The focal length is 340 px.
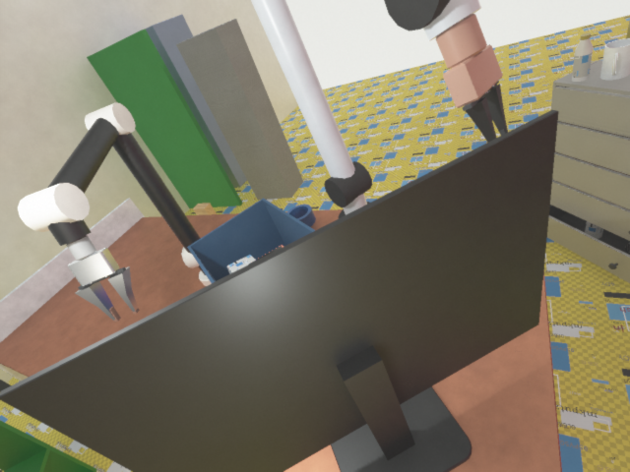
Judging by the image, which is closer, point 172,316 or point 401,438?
point 172,316

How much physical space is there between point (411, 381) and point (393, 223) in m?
0.300

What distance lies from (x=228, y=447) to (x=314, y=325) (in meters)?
0.222

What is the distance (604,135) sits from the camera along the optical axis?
4.117ft

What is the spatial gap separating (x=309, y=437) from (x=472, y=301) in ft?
1.027

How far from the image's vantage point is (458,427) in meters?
0.577

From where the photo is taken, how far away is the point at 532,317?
1.806 feet

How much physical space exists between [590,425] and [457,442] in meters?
0.876

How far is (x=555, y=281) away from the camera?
1.505 m

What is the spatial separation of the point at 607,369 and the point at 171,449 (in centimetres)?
144.7

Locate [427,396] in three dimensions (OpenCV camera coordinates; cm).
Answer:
(21.1, 30.2, 63.1)

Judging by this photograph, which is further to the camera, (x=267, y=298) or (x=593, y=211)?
(x=593, y=211)

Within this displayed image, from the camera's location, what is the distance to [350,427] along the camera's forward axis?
0.531 metres

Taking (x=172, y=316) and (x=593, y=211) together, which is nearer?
(x=172, y=316)

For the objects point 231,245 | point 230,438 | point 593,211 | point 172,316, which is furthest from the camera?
point 593,211

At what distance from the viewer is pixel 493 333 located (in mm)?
536

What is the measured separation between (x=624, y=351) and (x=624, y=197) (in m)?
0.577

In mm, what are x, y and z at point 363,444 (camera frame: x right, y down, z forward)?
(88, 376, 604)

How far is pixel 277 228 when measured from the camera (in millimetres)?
1074

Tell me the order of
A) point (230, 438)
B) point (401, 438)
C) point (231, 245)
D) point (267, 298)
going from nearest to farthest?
point (267, 298), point (230, 438), point (401, 438), point (231, 245)

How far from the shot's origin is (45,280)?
4.749ft

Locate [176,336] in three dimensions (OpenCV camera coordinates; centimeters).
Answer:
(-13.7, 10.0, 33.3)

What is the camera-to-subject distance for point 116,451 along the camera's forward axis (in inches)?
15.13
